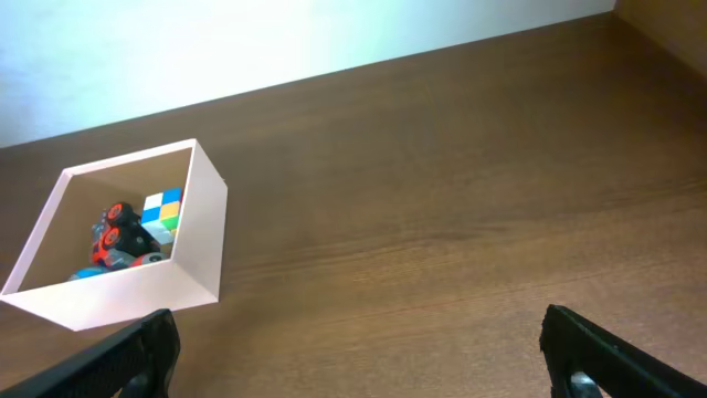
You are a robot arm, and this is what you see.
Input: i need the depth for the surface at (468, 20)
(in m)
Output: 0.662 meters
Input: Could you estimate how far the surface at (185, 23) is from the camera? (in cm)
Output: 60.4 centimeters
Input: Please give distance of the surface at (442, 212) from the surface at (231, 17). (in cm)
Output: 48.0 centimeters
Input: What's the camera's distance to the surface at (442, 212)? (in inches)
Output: 18.0 inches
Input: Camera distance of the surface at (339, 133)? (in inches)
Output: 23.2 inches
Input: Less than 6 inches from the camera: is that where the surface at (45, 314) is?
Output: no
